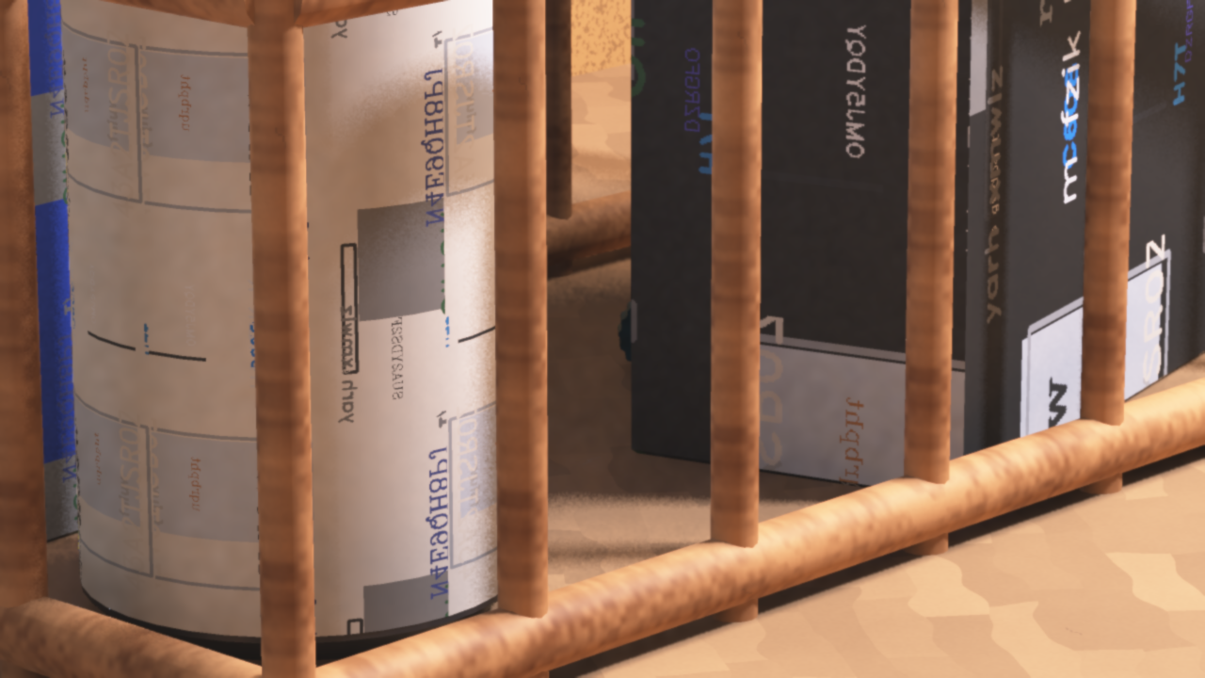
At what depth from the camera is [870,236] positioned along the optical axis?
72.1 centimetres

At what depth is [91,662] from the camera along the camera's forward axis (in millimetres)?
622

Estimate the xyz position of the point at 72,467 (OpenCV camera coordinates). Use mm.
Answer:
(-84, 20, 705)

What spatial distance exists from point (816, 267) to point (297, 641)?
0.159 meters

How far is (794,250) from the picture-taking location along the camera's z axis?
72.8cm

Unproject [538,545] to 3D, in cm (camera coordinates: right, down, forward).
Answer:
(-0.9, 2.9, 62.8)

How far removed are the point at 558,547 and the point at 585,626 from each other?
0.216ft

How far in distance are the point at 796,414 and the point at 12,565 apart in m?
0.155

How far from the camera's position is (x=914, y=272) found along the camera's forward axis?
687 millimetres

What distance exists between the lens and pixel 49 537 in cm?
70.3

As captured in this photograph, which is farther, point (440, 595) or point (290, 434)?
point (440, 595)

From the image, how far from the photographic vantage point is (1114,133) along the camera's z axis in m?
0.714

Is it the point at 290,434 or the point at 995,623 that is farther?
the point at 995,623

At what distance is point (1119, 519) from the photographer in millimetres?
715

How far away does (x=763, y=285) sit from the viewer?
0.733 m

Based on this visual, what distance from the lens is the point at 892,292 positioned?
28.39 inches

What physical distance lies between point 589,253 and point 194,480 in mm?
246

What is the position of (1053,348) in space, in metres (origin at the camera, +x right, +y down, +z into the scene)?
(0.076, 0.002, 0.750)

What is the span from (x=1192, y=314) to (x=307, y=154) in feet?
0.769

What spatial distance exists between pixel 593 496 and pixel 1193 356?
0.450ft
